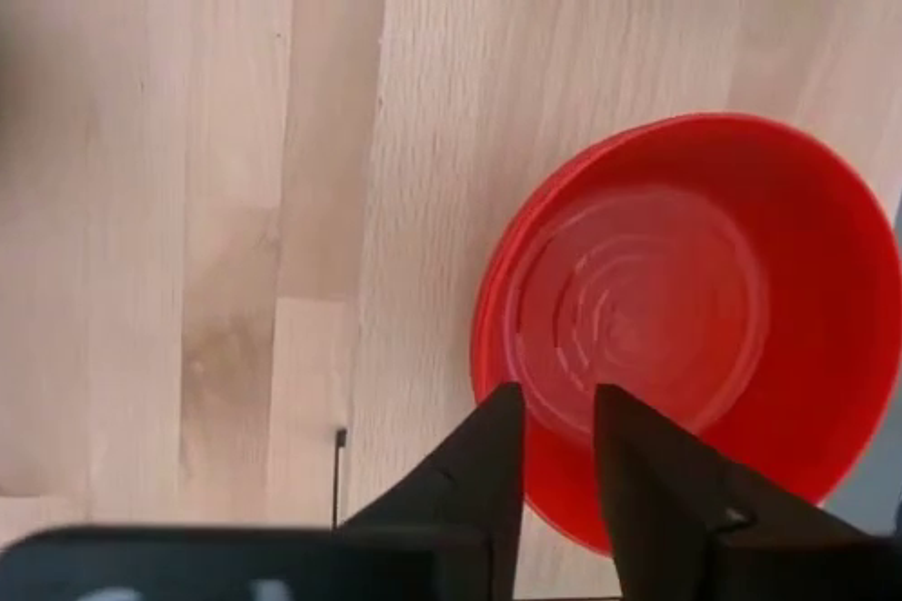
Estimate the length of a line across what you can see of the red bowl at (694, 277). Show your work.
Physical size: about 12.2 cm
Edges: (474, 375), (900, 272)
Size in the image = sqrt((900 - 474)^2 + (375 - 272)^2) = 438 px
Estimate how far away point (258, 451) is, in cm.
34.4
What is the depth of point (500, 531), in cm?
7.2
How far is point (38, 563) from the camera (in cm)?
3.3
